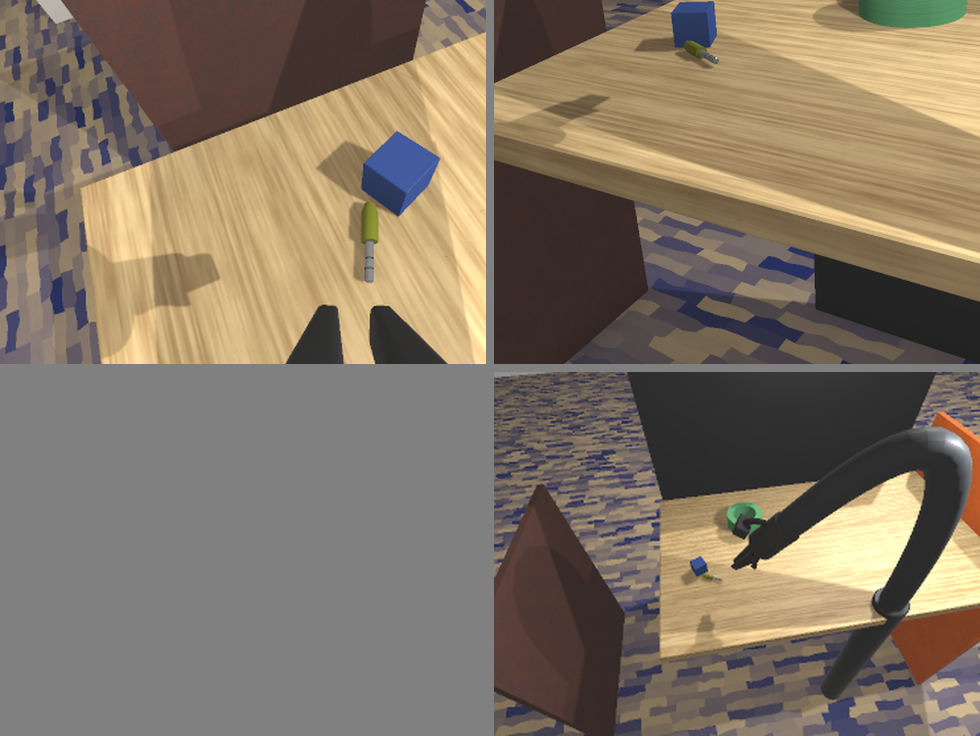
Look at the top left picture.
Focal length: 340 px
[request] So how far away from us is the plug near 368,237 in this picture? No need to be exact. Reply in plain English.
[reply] In camera coordinates, the plug near 368,237 has a depth of 9 in.
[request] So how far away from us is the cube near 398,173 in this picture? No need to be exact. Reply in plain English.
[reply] In camera coordinates, the cube near 398,173 has a depth of 9 in.
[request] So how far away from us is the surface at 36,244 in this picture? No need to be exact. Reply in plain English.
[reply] In camera coordinates, the surface at 36,244 has a depth of 51 in.
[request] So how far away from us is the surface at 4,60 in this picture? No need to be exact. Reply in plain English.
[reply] In camera coordinates, the surface at 4,60 has a depth of 75 in.
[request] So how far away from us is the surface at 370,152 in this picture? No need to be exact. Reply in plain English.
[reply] In camera coordinates, the surface at 370,152 has a depth of 11 in.
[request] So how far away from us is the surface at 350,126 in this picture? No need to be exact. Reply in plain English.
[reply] In camera coordinates, the surface at 350,126 has a depth of 12 in.
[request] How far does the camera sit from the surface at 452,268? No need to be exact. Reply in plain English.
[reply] The z-distance from the camera to the surface at 452,268 is 8 in.
